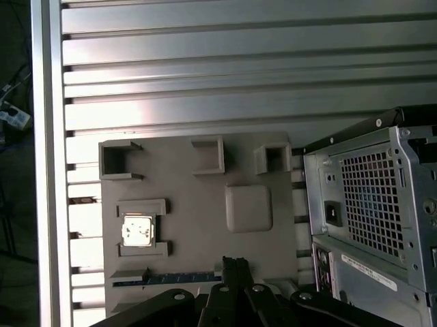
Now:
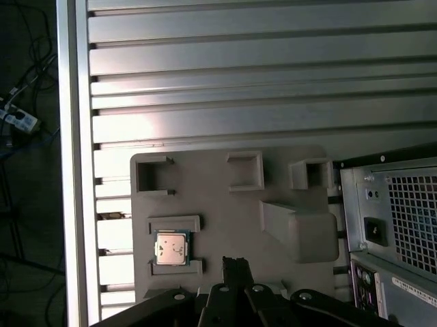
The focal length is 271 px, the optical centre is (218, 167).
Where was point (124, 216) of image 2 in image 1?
[96, 201]
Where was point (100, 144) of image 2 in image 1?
[73, 132]
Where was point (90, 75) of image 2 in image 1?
[63, 65]
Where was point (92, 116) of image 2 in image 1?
[65, 105]
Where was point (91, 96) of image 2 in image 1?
[64, 85]
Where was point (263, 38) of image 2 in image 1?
[231, 29]
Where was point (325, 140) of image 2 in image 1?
[290, 128]
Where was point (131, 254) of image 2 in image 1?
[101, 237]
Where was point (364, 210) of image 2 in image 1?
[324, 194]
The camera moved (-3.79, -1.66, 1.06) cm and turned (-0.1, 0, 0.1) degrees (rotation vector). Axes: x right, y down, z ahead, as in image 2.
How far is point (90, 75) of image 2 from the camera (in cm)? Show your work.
Same point in image 1: (63, 65)
Lens distortion: small
With the camera's turn undone = (63, 65) rotated by (0.1, 0, -0.1) degrees = (63, 65)
Disparity in x = 63 - 90 = -27 px
Pixels from centre = 63 - 218 = -155 px
Depth = (focal length * move right - pixels from centre * move ahead) / disparity = (271 * (-3.79) - (-155) * 1.06) / (-27) = (-1027.09 - (-164.3)) / (-27) = -862.79 / (-27) = 32.0 cm
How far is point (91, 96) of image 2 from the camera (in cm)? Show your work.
Same point in image 1: (64, 85)
Lens distortion: small
With the camera's turn undone = (64, 85) rotated by (0.1, 0, -0.1) degrees = (64, 85)
Disparity in x = 64 - 91 = -27 px
Pixels from centre = 64 - 218 = -154 px
Depth = (focal length * move right - pixels from centre * move ahead) / disparity = (271 * (-3.79) - (-154) * 1.06) / (-27) = (-1027.09 - (-163.24)) / (-27) = -863.85 / (-27) = 32.0 cm
